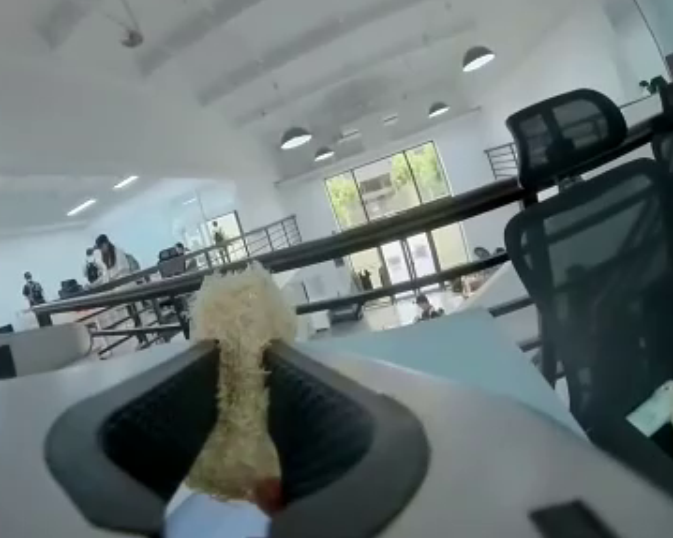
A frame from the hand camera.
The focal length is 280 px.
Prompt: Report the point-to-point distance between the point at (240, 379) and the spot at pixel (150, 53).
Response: 13.7 ft.

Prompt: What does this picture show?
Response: A tilted view of a bright, high-ceilinged office with black railings, a mesh chair and a few people in the background, with a dark gripper holding a pale, fibrous object in front.

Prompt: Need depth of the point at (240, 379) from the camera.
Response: 0.3 ft.

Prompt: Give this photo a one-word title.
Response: Workspace

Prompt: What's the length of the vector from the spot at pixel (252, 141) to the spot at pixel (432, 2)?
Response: 14.8 ft.

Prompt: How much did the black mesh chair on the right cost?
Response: The photo doesn't show what the chair cost, so I can't tell.

